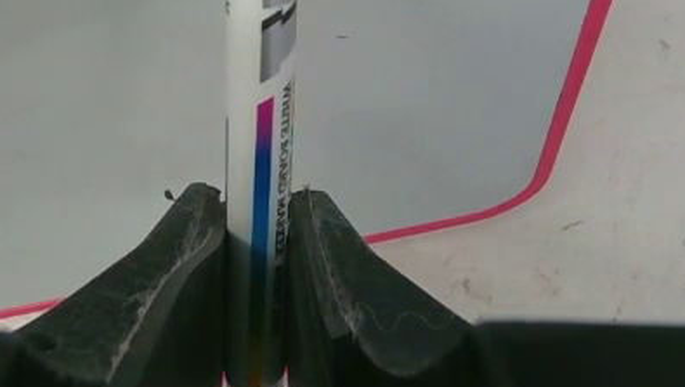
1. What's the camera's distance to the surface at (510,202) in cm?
30.4 centimeters
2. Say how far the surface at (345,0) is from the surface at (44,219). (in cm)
12.1 centimeters
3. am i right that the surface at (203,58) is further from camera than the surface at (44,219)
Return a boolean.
False
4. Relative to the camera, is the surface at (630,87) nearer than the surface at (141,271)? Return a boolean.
False
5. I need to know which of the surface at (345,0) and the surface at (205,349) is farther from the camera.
The surface at (345,0)
